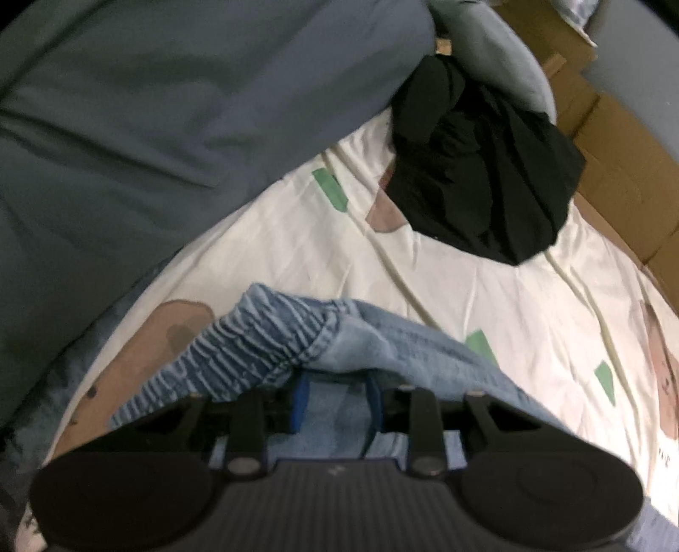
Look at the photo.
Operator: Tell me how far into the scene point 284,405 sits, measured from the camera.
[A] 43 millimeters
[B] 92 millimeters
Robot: B
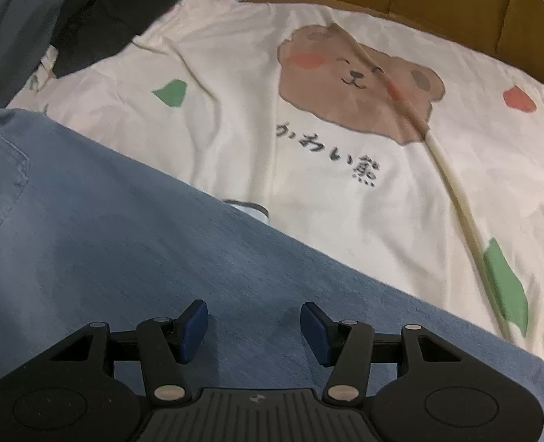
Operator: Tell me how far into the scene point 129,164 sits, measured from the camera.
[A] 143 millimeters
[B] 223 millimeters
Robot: B
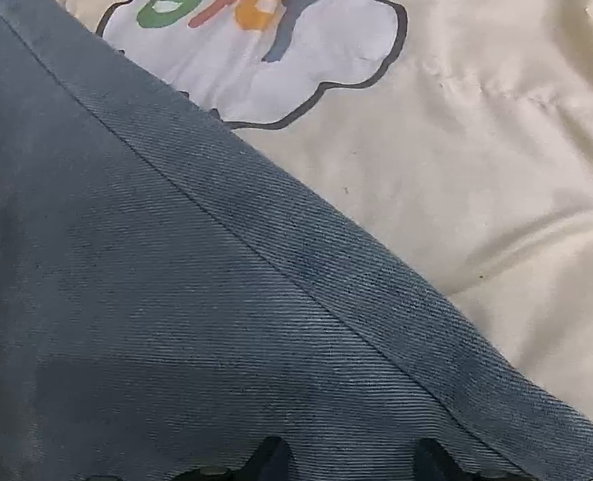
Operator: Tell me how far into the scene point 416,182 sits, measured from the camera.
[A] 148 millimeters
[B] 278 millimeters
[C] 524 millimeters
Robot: A
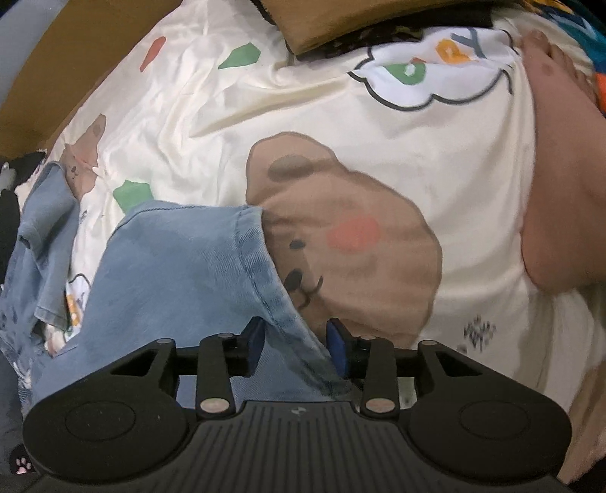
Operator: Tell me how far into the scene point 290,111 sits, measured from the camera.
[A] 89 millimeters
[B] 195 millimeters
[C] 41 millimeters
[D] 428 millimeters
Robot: B
